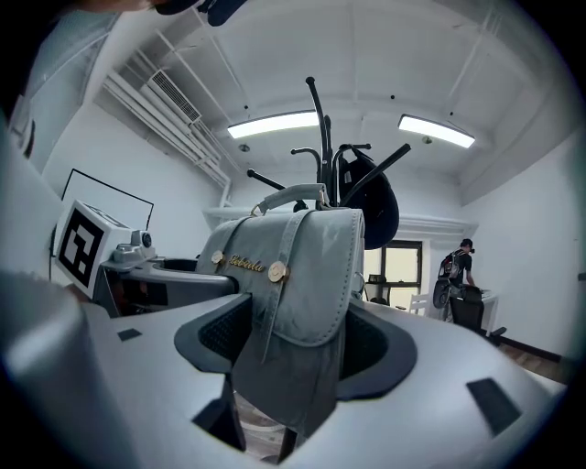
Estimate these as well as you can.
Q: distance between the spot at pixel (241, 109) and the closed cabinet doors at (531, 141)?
not found
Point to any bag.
(294, 284)
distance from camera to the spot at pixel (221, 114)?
about 1.63 m
